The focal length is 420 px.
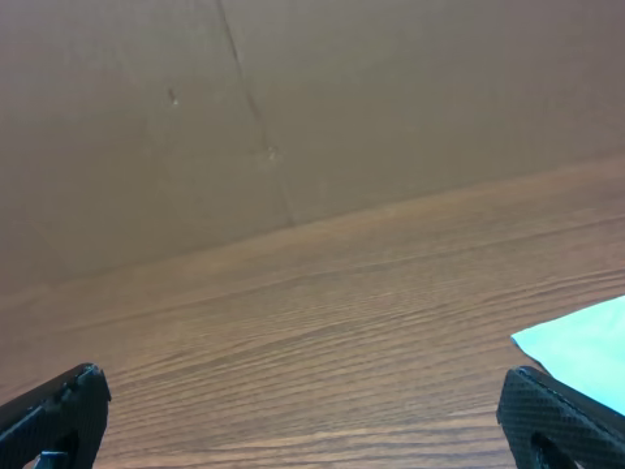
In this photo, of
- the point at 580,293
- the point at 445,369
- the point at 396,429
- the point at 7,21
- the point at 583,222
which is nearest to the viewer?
the point at 396,429

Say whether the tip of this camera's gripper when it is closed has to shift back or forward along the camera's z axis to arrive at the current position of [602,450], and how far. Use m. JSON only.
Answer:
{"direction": "back", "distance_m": 0.029}

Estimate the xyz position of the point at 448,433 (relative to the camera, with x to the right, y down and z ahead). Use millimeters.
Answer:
(90, 131, 279)

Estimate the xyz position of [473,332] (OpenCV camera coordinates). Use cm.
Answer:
(13.3, 8.2, 35.3)

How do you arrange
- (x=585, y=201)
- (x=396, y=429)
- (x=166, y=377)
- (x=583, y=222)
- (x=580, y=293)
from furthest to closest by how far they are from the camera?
1. (x=585, y=201)
2. (x=583, y=222)
3. (x=166, y=377)
4. (x=580, y=293)
5. (x=396, y=429)

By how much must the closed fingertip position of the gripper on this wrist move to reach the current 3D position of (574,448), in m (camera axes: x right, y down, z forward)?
(0.047, 0.002, -0.023)

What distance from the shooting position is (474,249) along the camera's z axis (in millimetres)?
460

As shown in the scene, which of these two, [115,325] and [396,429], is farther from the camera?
[115,325]

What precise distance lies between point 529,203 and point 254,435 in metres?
0.412

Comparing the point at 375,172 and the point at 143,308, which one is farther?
the point at 375,172

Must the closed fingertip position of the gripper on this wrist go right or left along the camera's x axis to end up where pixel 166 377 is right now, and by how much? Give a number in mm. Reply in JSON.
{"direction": "left", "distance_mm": 141}

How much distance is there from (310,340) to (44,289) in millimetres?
541

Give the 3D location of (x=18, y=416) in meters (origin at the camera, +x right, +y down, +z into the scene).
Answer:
(-0.047, 0.029, 0.067)

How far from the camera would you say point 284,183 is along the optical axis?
2.026ft

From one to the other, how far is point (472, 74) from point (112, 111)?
0.482m

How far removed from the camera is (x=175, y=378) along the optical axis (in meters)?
0.405

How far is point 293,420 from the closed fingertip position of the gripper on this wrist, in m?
0.252

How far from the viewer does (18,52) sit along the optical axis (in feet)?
1.769

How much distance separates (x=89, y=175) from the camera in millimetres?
618

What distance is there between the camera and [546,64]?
53.3 cm

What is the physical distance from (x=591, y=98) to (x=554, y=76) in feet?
0.201

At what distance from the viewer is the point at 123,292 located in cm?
60.9

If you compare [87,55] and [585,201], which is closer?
[585,201]

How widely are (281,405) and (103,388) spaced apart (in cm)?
26.7

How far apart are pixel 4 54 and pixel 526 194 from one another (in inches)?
27.65

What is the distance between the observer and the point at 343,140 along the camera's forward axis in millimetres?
585

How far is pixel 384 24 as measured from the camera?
1.696ft
